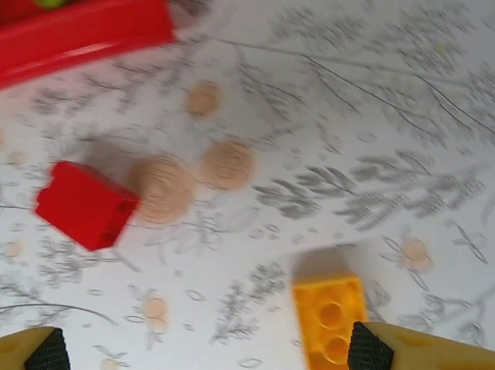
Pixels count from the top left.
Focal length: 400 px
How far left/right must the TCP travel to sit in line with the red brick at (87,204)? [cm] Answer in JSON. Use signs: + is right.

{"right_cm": -5.7}

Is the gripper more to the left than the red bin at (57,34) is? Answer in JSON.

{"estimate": false}

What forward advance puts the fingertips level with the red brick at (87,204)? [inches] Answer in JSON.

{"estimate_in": 4.2}

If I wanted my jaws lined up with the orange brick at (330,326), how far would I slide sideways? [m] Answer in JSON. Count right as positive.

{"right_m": 0.058}

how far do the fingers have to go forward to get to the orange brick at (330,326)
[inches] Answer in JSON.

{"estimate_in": 2.7}

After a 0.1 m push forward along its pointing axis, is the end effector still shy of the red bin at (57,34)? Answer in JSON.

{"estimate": true}

